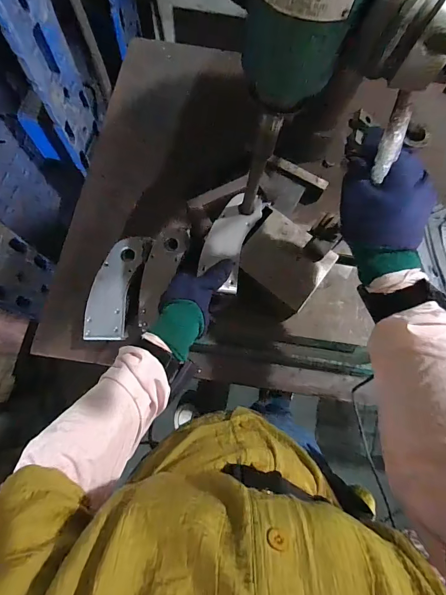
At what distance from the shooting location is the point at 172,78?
70.0 centimetres

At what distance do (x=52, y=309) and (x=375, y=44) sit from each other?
2.047 ft

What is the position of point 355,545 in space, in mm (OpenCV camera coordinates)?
(86, 157, 242)

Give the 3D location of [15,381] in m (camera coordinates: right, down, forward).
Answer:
(-0.708, 0.271, 1.189)

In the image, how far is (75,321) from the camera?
0.632 meters

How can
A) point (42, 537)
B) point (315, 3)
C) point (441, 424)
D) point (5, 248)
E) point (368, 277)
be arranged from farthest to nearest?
point (5, 248)
point (368, 277)
point (441, 424)
point (42, 537)
point (315, 3)

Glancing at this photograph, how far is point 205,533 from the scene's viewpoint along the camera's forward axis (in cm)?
23.4

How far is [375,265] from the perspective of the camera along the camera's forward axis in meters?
0.364

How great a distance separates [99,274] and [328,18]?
48.1 cm

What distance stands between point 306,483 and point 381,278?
0.229 meters

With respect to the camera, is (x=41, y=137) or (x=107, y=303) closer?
(x=107, y=303)

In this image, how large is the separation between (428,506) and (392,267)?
216mm

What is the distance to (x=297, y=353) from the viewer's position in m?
0.611

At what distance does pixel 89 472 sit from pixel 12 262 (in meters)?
0.580

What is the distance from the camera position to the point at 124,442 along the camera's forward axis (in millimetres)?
397

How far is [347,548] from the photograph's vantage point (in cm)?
23.9

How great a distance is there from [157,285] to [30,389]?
94.4cm

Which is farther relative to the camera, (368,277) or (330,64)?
(368,277)

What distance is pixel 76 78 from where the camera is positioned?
2.498ft

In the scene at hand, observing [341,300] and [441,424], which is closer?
[441,424]

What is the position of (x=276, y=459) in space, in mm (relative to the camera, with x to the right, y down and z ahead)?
(57, 169, 389)

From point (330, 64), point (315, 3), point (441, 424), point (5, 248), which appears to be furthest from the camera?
point (5, 248)

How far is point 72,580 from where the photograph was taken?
0.220 meters
